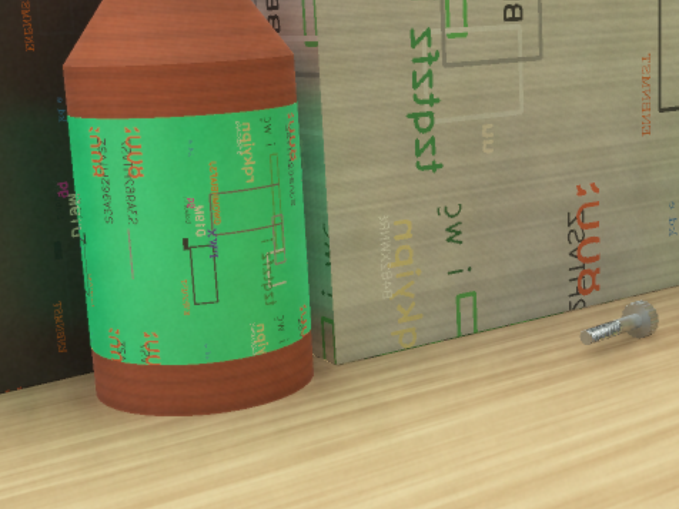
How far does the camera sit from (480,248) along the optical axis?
0.394m

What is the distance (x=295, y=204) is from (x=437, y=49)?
72mm

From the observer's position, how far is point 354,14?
35.7 centimetres

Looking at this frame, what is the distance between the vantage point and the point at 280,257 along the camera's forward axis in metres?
0.339

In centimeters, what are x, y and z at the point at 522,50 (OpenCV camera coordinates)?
(6.1, -6.8, 39.2)

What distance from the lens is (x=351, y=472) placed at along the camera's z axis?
0.286m

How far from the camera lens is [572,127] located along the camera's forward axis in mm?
408

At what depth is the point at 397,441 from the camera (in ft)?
1.001

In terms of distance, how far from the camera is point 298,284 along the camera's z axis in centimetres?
34.8

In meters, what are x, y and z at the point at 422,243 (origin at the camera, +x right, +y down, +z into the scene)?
(0.027, -0.004, 0.382)

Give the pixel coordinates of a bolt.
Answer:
(631, 324)

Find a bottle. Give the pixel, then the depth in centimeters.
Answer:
(187, 178), 32.1 centimeters

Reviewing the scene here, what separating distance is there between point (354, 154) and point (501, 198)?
60mm

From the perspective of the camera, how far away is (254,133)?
327 millimetres
